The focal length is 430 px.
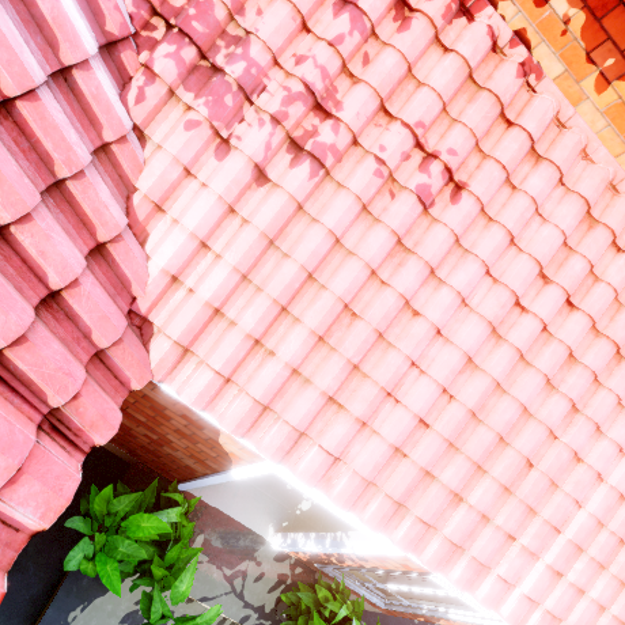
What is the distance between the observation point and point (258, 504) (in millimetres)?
5968

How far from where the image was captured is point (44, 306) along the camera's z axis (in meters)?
2.00

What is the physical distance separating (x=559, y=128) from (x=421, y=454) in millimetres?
2518

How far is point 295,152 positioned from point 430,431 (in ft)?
7.22

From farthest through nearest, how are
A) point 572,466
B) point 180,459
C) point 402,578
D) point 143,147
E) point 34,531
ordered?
point 402,578, point 180,459, point 572,466, point 143,147, point 34,531

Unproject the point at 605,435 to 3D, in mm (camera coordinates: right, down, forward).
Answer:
(2364, 1009, 3818)

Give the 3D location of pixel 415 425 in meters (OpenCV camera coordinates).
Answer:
(0.73, 0.83, 3.28)

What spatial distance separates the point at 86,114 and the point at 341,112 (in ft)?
4.84

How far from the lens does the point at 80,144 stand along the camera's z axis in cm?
206

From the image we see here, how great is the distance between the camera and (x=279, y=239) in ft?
9.14

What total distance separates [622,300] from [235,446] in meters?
3.36

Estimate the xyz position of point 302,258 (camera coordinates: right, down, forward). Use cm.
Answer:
(-8, -34, 279)

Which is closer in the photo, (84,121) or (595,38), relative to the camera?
(84,121)

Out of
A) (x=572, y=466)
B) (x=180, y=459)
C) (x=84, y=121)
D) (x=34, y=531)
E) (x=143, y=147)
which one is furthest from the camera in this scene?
(x=180, y=459)

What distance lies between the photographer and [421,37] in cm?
282

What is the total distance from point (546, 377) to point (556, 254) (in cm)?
92

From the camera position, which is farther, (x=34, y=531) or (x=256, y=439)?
(x=256, y=439)

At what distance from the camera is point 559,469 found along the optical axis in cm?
367

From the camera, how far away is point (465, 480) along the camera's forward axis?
11.3ft

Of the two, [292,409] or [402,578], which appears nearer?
[292,409]

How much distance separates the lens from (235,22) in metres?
2.53

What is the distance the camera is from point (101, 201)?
2.19 m

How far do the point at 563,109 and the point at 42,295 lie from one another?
3.49 metres
